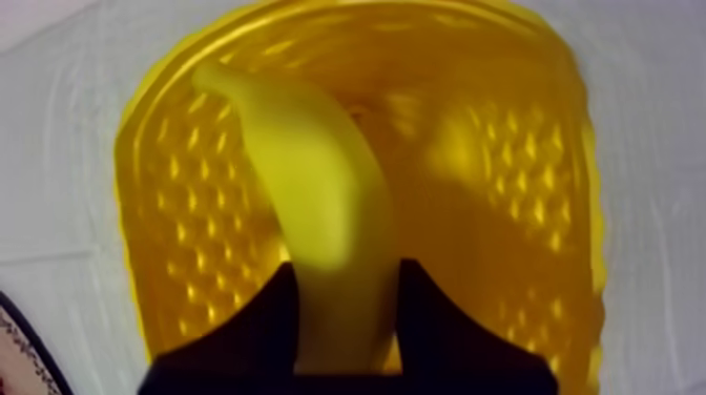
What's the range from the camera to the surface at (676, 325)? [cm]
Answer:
22.0 cm
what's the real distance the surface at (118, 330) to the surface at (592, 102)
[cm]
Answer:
36.7 cm
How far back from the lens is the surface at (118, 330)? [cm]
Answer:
25.6 cm
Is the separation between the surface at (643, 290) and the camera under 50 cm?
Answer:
yes
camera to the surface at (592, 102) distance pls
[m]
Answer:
0.223 m
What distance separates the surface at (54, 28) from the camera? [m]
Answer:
0.254 m
